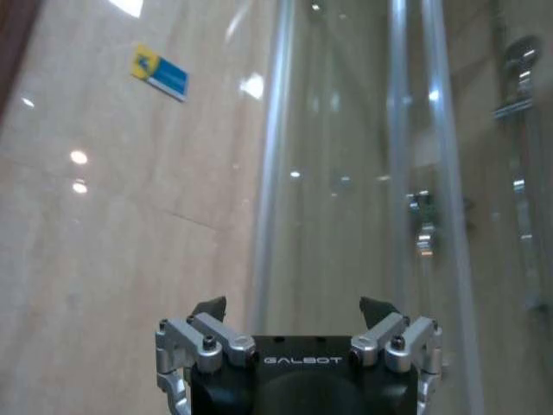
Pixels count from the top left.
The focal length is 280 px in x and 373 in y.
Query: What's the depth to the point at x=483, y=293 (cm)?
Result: Looks like 101 cm.
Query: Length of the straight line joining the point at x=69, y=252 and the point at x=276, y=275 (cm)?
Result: Close to 43 cm.
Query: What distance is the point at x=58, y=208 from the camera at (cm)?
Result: Close to 50 cm.
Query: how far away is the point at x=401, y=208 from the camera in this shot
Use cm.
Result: Roughly 43 cm from the viewpoint.
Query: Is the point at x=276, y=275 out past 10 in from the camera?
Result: yes
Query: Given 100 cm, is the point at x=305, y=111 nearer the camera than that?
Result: yes
